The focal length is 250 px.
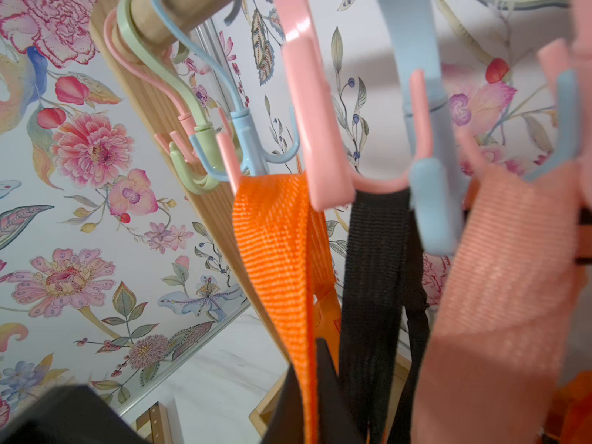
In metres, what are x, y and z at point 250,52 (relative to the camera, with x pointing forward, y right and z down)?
(0.485, -0.089, -0.312)

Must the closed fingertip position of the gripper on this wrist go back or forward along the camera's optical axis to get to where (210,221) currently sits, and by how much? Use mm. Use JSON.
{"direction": "forward", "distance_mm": 187}

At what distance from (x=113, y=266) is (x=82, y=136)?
0.256 metres

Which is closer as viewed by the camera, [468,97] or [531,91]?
[531,91]

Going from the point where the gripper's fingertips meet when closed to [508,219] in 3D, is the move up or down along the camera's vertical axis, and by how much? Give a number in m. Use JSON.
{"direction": "up", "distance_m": 0.048}

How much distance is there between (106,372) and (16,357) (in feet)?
0.536

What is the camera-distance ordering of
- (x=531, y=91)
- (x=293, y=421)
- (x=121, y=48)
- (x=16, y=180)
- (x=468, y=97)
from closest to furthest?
(x=293, y=421) → (x=121, y=48) → (x=531, y=91) → (x=468, y=97) → (x=16, y=180)

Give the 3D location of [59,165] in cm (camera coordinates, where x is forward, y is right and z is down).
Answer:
(48.0, -43.5, -9.8)

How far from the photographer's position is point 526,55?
19.5 centimetres

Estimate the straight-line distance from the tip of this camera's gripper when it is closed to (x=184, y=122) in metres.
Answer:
0.195

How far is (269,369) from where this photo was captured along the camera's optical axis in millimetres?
550

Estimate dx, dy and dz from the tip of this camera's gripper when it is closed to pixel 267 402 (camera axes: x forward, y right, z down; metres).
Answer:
(0.355, -0.055, 0.248)

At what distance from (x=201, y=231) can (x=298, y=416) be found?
0.643 metres

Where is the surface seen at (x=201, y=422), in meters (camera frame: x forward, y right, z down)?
(0.515, -0.184, 0.368)

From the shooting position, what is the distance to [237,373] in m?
0.569

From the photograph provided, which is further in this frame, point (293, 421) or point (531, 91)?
point (531, 91)

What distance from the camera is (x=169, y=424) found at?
1.727ft

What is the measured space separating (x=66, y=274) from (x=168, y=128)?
19.59 inches

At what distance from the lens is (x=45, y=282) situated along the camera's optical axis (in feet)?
1.700

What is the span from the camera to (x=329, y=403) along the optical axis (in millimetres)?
66

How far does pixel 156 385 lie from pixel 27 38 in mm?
680

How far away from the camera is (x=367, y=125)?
0.360 metres

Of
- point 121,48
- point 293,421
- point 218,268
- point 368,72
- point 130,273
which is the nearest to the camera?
point 293,421

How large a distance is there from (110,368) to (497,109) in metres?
0.865

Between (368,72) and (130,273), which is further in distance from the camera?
(130,273)

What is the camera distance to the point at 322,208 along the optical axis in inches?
2.91

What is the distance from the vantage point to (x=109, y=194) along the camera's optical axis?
53.3cm
